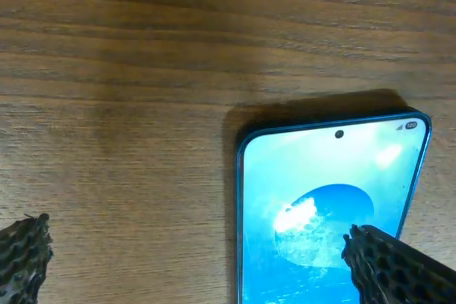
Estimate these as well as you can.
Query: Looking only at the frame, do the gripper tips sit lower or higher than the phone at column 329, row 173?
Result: Lower
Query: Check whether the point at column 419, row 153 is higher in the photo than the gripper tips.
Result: Yes
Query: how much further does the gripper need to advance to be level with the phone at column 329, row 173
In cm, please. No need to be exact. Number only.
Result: 3
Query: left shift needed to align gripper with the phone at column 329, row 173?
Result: No
